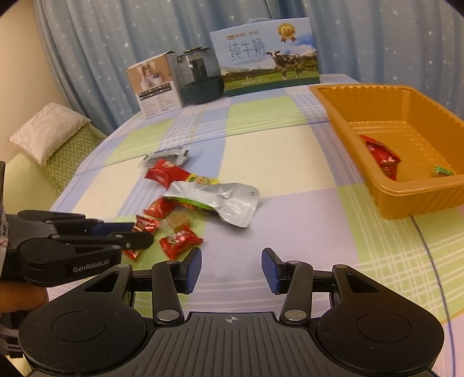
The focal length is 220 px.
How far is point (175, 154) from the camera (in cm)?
33.0
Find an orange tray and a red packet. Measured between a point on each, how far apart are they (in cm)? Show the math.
Orange tray: pixel (374, 117), depth ≈ 29.9 cm
Red packet: pixel (179, 242), depth ≈ 20.0 cm
Difference in the image plane ≈ 35.2 cm
Depth difference = 29.9 - 20.0 = 9.9 cm
Straight-line distance = sqrt(difference in the image plane^2 + depth difference^2) = sqrt(35.2^2 + 9.9^2) = 36.6 cm
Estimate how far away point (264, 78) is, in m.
0.53
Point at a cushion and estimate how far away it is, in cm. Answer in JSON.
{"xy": [60, 168], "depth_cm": 91.9}
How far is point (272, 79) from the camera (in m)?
0.52
